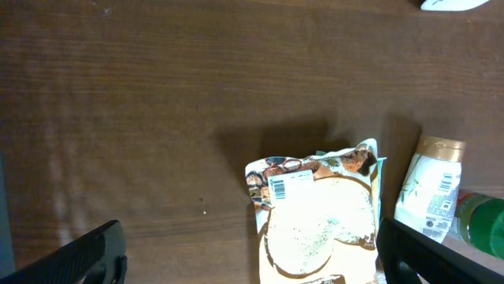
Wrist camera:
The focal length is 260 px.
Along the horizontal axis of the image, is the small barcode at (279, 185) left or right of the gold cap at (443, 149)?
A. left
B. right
A.
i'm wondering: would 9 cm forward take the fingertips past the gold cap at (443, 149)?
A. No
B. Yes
A.
